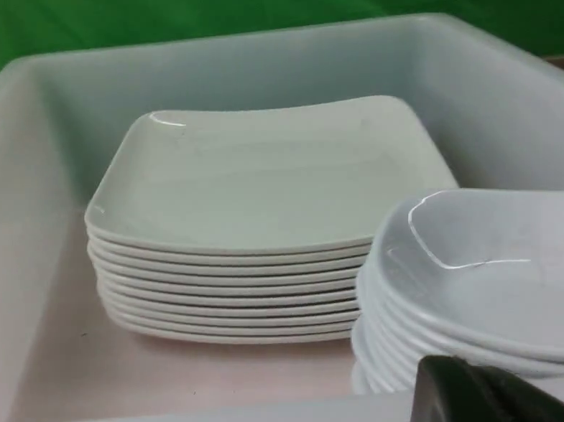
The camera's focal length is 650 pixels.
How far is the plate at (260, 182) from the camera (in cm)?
43.5
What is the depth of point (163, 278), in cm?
37.2
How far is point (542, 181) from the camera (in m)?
0.407
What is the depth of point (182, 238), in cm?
41.9
